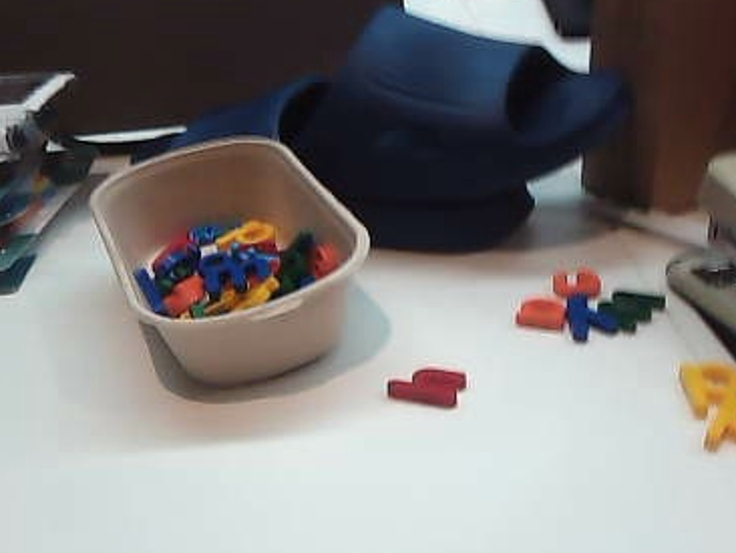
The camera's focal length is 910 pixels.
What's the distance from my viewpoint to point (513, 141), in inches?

Roughly 19.1 in from the viewpoint.

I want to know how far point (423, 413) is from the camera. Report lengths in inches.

Depth: 15.5 in.

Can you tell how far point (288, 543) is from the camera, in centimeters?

32.8 cm, roughly.

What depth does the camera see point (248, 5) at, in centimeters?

Maybe 66.1 cm.

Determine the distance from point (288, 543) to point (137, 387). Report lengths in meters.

About 0.135 m, straight-line.

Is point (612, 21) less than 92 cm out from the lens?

yep

